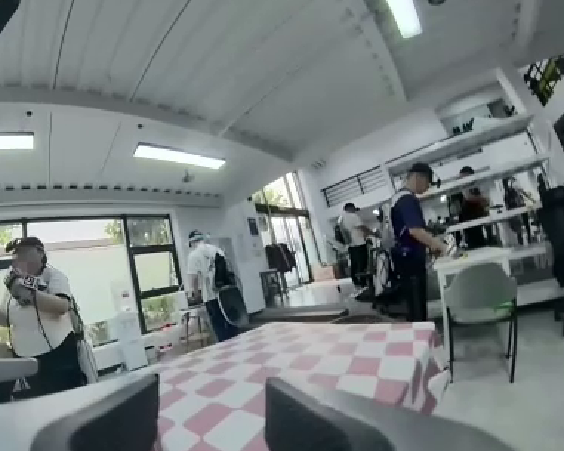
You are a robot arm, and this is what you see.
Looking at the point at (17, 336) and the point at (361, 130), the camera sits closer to the point at (17, 336).
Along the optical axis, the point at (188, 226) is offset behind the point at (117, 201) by 1.1 m.
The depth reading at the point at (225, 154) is 3.4 m.
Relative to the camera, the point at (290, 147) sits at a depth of 3.8 m.
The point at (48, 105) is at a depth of 1.1 m.
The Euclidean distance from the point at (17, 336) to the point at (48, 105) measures 1.8 m.
